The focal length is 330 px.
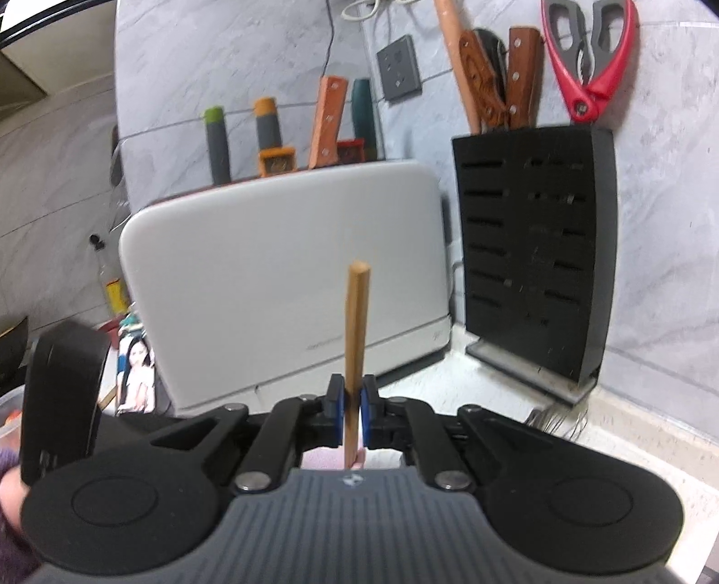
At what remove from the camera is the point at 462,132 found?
365 mm

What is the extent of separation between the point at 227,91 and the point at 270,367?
376 millimetres

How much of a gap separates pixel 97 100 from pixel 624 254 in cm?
114.0

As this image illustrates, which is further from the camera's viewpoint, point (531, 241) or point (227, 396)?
point (227, 396)

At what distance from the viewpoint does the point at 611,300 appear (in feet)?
0.829

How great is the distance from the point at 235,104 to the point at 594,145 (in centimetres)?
43.4

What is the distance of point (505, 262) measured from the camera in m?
0.307

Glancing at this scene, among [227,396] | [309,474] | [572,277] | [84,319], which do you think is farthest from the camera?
[84,319]

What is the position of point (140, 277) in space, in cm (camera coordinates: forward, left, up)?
(27.1, 20.6, 1.5)

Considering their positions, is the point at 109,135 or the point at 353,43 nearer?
the point at 353,43

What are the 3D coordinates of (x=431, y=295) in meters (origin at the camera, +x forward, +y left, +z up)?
(0.442, -0.095, -0.005)

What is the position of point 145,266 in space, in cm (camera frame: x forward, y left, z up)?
(27.1, 20.0, 2.6)

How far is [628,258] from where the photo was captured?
0.751 feet

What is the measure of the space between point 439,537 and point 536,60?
356mm

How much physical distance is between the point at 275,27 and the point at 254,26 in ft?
0.105

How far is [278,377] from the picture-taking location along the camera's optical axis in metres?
0.368

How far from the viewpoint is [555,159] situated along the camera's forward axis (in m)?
0.223

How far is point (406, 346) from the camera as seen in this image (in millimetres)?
443

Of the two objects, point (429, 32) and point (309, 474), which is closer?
point (309, 474)

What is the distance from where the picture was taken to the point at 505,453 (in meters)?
0.064

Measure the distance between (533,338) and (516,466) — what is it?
0.897 ft

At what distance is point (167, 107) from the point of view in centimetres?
35.5

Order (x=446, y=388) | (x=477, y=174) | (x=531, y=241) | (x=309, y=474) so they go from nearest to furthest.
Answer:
1. (x=309, y=474)
2. (x=531, y=241)
3. (x=477, y=174)
4. (x=446, y=388)
